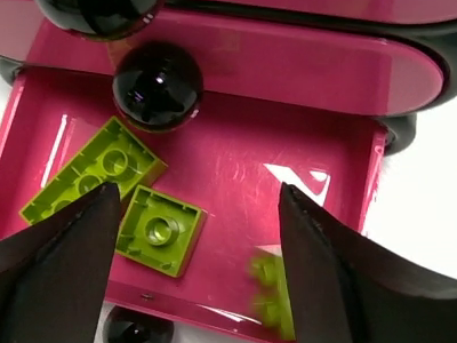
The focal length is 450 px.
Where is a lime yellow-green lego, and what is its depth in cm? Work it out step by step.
Position in the image: (160, 226)
Endpoints: (145, 265), (172, 198)
Apparent span = √((172 - 145)² + (265 - 198)²) = 72 px
Physical span ≈ 3.2 cm
Depth = focal length · physical span / apparent span = 450 · 3.2 / 72 = 20.0 cm
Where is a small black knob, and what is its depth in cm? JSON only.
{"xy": [137, 338], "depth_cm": 18.4}
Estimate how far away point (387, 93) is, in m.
0.147
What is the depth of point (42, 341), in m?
0.086
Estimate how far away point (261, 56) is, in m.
0.141
